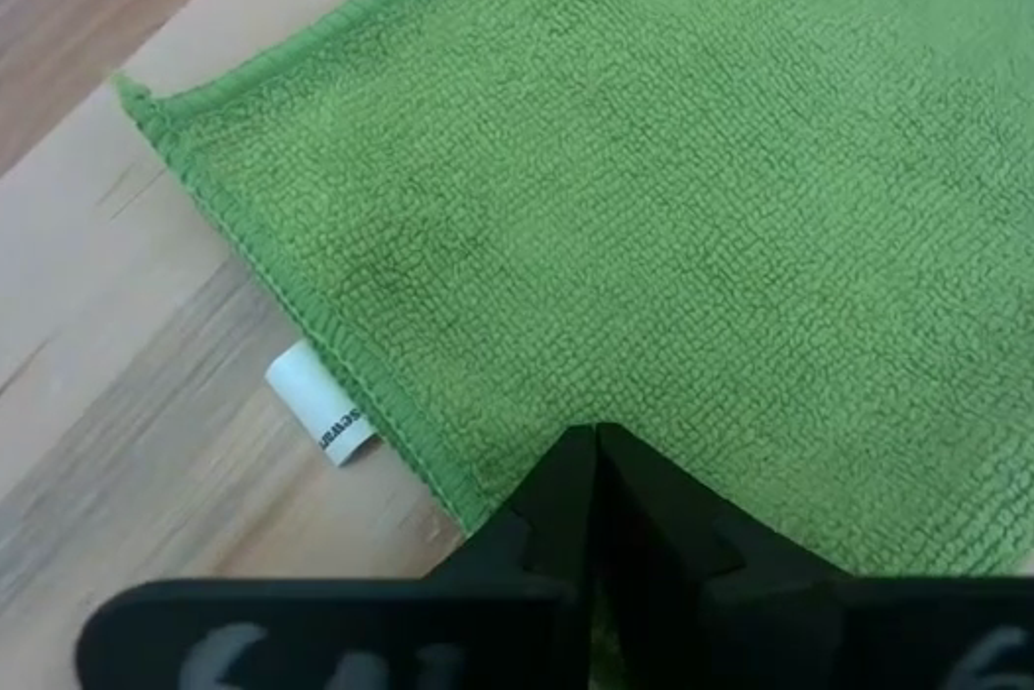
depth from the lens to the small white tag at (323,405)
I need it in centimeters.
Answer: approximately 10.8 centimeters
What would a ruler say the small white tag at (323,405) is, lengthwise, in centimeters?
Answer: approximately 2.2 centimeters
